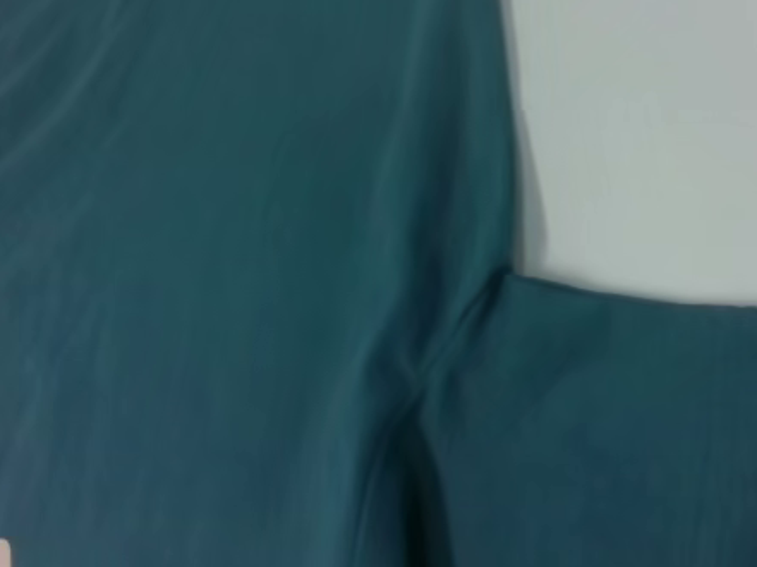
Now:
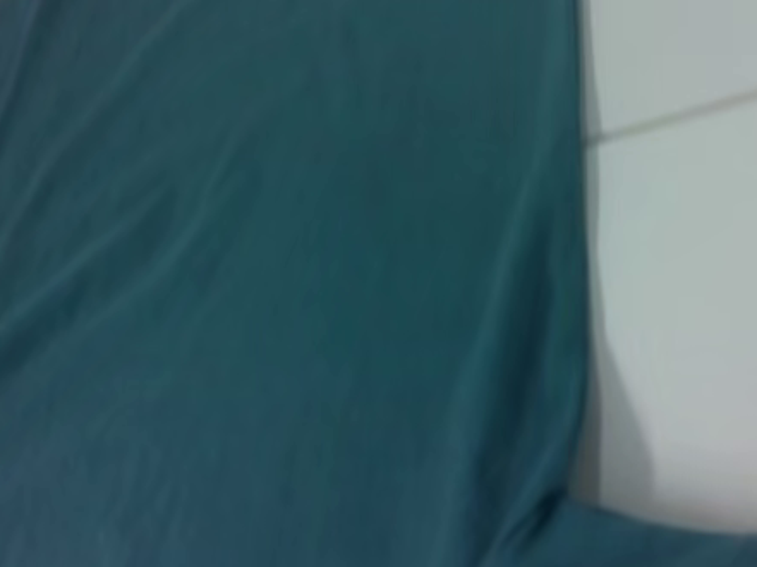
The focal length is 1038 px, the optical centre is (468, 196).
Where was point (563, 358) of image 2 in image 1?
[482, 125]
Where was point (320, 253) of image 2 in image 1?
[228, 65]
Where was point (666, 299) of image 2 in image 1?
[582, 53]
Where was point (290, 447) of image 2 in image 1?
[214, 255]
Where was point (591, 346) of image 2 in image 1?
[509, 110]
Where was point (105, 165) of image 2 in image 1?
[0, 14]
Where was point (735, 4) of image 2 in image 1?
out of view
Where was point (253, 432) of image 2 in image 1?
[175, 247]
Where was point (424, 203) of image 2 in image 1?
out of view
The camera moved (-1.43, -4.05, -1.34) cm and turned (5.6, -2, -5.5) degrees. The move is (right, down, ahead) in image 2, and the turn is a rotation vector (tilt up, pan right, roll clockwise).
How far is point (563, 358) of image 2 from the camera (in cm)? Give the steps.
Match in image 1: (482, 125)
Lens distortion: small
Without the rotation = (482, 125) rotated by (-5.6, 2, 5.5) degrees = (520, 230)
Shift in y = 230 − 358 = -128 px
Pixels from centre = 230 − 196 = 34 px
Depth = (focal length × move down − pixels from centre × move ahead) ÷ shift = (1038 × (-4.05) − 34 × (-1.34)) ÷ (-128) = (-4203.9 − (-45.56)) ÷ (-128) = -4158.34 ÷ (-128) = 32.5 cm
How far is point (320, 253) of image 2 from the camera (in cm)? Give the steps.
Match in image 1: (228, 65)
Lens distortion: small
Without the rotation = (228, 65) rotated by (-5.6, 2, 5.5) degrees = (276, 147)
Shift in y = 147 − 253 = -106 px
Pixels from centre = 147 − 196 = -49 px
Depth = (focal length × move down − pixels from centre × move ahead) ÷ shift = (1038 × (-4.05) − (-49) × (-1.34)) ÷ (-106) = (-4203.9 − 65.66) ÷ (-106) = -4269.56 ÷ (-106) = 40.3 cm
